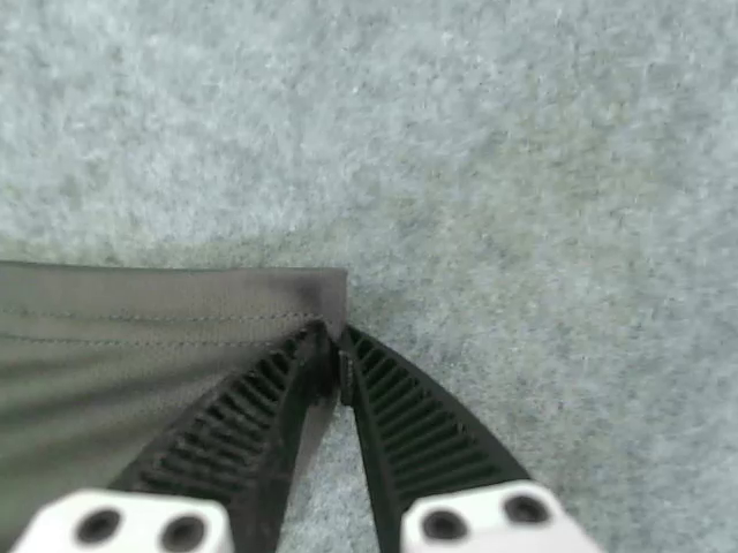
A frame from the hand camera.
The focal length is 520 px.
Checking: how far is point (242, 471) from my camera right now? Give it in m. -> Looks like 0.085 m.
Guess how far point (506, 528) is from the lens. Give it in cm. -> 7.2 cm, roughly.
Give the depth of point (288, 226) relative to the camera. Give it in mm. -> About 138 mm from the camera.
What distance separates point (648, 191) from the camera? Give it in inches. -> Close to 5.8 in.
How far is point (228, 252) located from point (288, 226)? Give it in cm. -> Estimated: 1.7 cm.
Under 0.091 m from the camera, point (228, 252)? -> Nope
